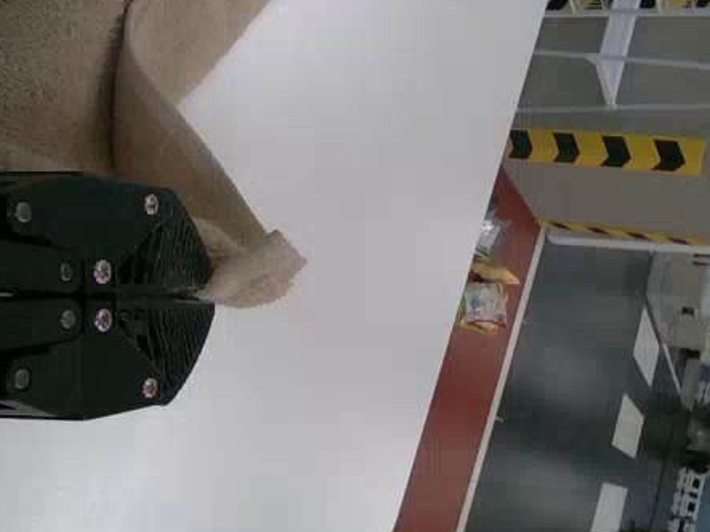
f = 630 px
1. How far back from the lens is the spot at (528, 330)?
About 10.8 ft.
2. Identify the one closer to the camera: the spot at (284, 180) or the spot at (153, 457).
The spot at (153, 457).
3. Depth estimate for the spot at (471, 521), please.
About 10.0 ft.
